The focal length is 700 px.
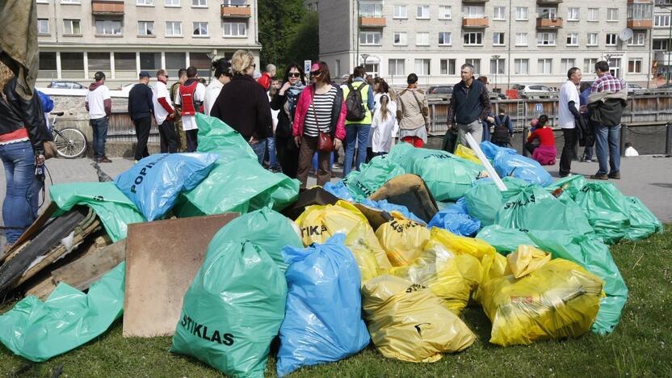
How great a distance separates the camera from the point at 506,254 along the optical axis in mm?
5012

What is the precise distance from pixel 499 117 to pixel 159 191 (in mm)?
12388

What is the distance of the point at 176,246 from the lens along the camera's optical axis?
182 inches

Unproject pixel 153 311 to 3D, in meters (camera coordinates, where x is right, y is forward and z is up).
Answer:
(-1.16, 4.40, -0.77)

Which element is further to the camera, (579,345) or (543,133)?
(543,133)

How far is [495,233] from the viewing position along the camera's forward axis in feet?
17.0

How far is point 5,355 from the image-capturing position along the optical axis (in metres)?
4.05

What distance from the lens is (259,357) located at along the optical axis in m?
3.77

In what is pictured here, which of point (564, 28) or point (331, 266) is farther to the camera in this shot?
point (564, 28)

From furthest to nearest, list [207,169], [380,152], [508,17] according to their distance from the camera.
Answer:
[508,17] → [380,152] → [207,169]

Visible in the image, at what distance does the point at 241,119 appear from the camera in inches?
294

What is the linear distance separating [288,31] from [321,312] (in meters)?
68.6

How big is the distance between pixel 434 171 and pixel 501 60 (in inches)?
2463

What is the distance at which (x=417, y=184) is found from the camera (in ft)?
20.5

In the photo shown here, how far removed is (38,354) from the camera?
3.93 m

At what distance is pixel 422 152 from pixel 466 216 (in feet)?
5.18

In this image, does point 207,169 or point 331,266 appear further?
point 207,169

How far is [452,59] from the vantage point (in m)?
65.1

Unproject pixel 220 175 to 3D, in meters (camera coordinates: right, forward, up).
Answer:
(-0.89, 5.41, 0.10)

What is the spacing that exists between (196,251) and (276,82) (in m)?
6.31

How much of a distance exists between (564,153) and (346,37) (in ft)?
177

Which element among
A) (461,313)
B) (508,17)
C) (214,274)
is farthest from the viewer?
(508,17)

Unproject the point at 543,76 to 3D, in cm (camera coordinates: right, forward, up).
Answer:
(2008, 6750, 1092)
